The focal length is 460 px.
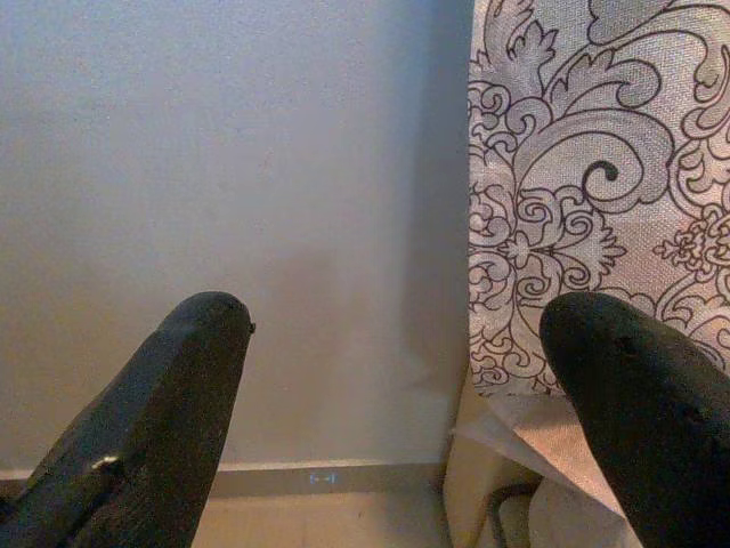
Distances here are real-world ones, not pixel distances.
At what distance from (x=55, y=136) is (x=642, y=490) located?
475 millimetres

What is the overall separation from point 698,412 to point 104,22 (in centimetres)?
42.7

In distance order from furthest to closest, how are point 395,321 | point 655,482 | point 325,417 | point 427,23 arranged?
point 325,417
point 395,321
point 427,23
point 655,482

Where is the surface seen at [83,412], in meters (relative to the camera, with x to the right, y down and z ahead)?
(-0.039, 0.020, 0.064)

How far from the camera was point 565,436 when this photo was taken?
0.322 m

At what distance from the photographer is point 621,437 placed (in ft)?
0.254

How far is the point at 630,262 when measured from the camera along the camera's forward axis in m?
0.247

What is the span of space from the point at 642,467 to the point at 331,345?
1.639 ft

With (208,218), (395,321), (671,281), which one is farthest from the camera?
(395,321)

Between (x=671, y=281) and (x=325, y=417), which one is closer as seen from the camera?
(x=671, y=281)

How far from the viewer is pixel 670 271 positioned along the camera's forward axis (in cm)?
24.5

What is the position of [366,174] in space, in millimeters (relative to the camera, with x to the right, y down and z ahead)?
(1, -89, 427)

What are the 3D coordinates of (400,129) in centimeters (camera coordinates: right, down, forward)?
(3.1, -12.2, 40.2)

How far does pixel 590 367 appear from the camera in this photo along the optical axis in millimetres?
86

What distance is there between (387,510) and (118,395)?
843mm

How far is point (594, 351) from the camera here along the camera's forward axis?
8.5cm

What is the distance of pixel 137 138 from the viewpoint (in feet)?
1.321

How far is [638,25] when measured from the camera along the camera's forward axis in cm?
21.8

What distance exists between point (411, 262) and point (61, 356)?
43.8 cm

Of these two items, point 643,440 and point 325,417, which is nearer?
point 643,440

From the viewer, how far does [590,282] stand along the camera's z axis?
25.8 centimetres

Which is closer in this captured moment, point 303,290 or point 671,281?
point 671,281

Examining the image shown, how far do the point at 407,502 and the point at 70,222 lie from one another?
0.683 meters
